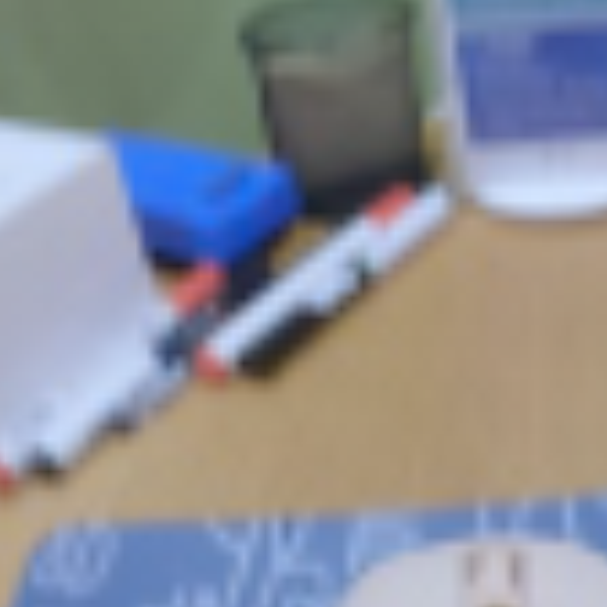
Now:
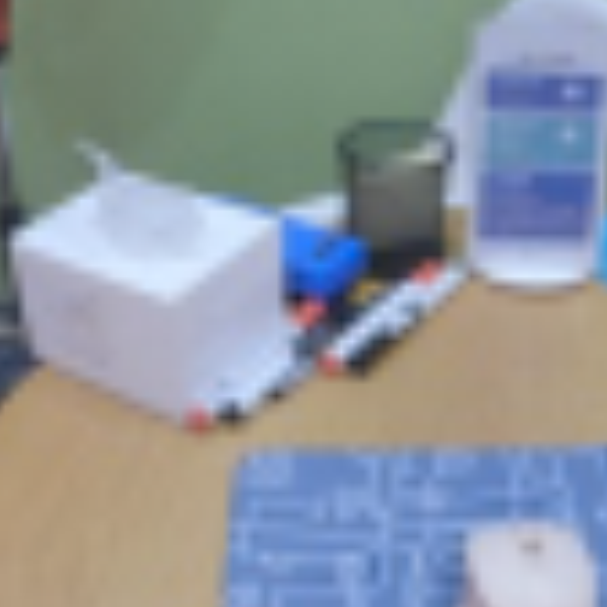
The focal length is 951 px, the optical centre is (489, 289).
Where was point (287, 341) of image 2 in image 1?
[149, 336]
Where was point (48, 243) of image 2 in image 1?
out of view
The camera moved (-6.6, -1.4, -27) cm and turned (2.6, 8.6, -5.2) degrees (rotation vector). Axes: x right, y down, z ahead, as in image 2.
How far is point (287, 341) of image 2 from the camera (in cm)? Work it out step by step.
In image 1: (149, 336)
Lens distortion: too large to triangulate
Estimated depth ≈ 63.1 cm
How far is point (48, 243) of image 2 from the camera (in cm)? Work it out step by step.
In image 1: out of view, so can't triangulate
Estimated depth ≈ 56.0 cm
